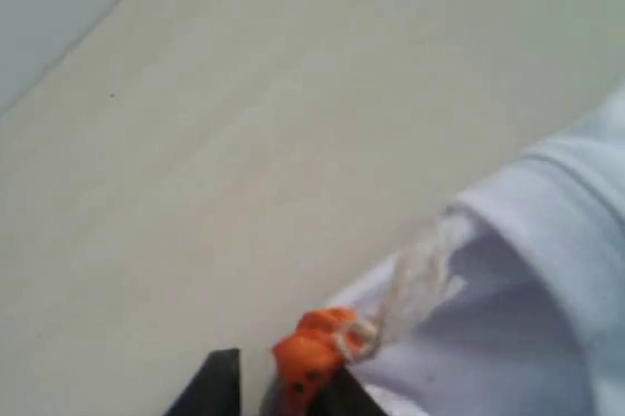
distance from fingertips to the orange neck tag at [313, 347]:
2.4 centimeters
